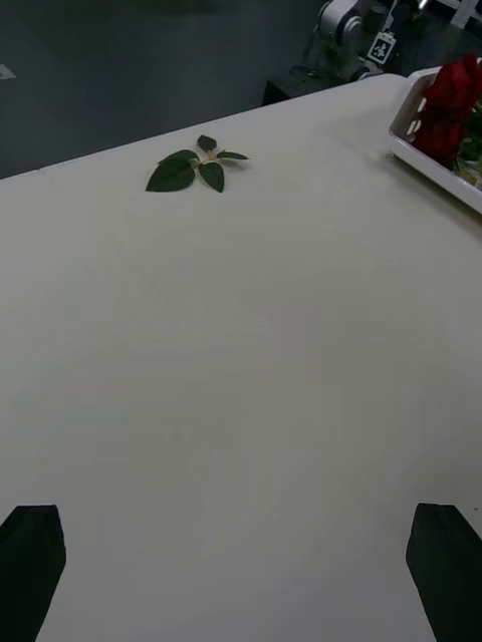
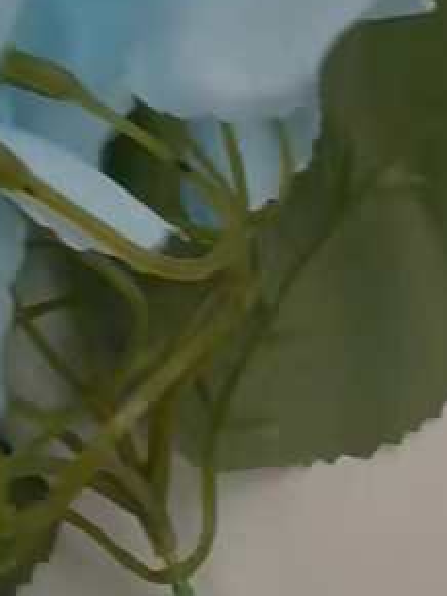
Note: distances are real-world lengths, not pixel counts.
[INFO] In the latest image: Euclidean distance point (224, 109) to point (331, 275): 3.2 inches.
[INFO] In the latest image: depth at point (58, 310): 5.6 inches.
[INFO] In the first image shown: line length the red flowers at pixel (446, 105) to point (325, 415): 20.8 inches.
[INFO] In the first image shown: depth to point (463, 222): 23.7 inches.
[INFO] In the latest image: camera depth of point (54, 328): 5.6 inches.
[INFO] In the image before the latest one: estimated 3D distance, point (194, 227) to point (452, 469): 14.4 inches.
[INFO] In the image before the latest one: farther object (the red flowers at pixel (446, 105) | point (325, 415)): The red flowers at pixel (446, 105).
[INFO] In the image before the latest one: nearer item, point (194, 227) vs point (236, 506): Point (236, 506).
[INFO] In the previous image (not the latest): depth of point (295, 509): 11.9 inches.
